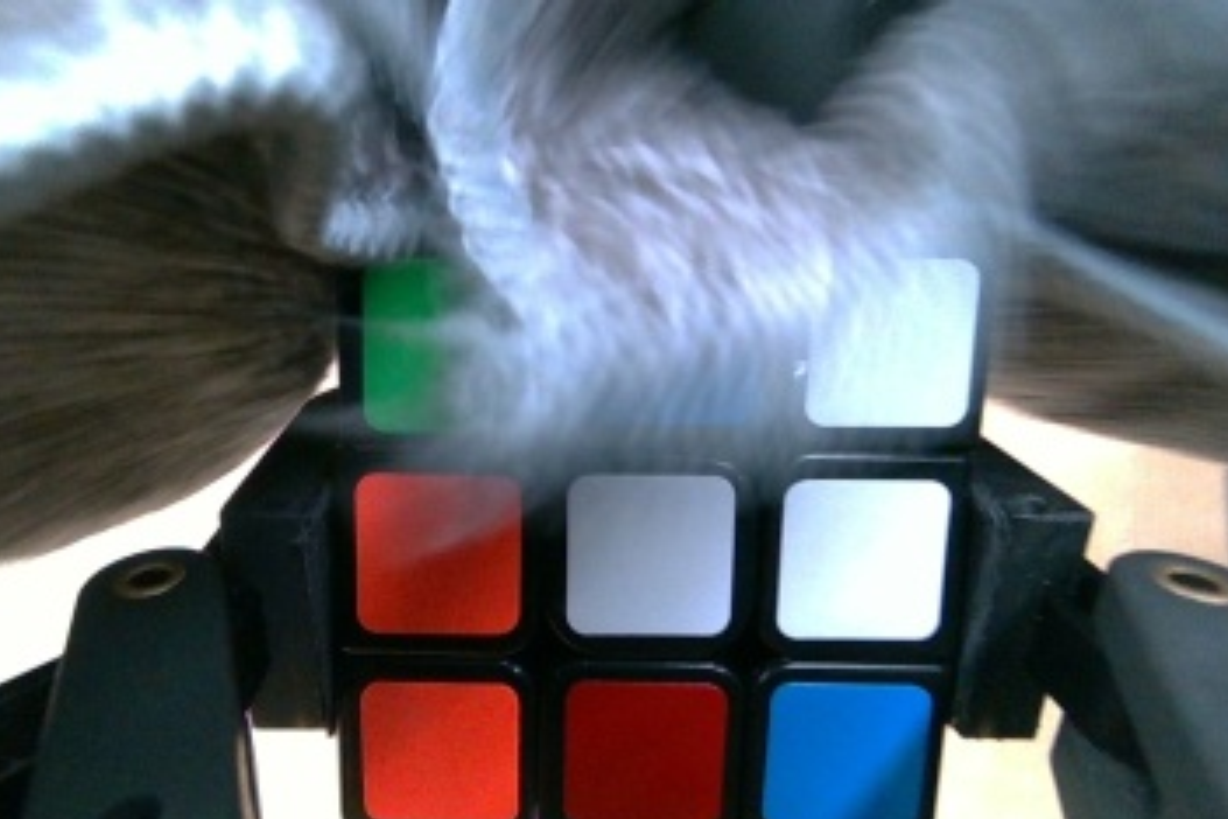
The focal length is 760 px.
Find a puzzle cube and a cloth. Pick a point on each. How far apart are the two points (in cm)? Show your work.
Puzzle cube: at (652, 631), depth ≈ 7.7 cm
Cloth: at (582, 211), depth ≈ 7.1 cm
Difference across the image ≈ 4.2 cm
Depth difference = 7.7 − 7.1 = 0.6 cm
Straight-line distance = √(difference across the image² + depth difference²) = √(4.2² + 0.6²) = 4.2 cm
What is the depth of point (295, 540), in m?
0.072
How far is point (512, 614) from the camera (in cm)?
7.7
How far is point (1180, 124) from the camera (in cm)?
6.7
